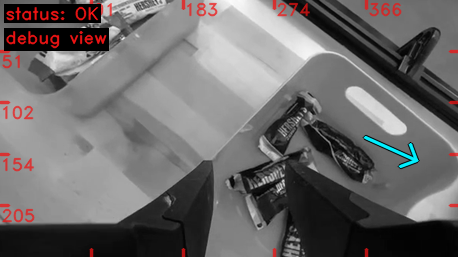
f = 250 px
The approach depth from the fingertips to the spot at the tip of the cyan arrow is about 8.3 centimetres.
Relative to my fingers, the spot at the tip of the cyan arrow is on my right.
